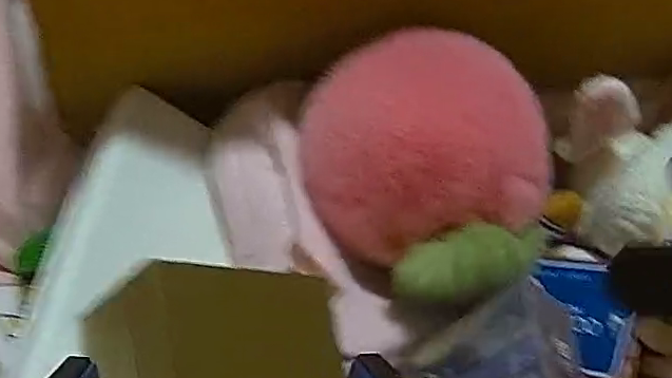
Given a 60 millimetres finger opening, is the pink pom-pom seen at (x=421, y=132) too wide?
Yep
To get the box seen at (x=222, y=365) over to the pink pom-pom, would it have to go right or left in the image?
Right
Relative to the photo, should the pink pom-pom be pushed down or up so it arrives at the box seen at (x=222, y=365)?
Down
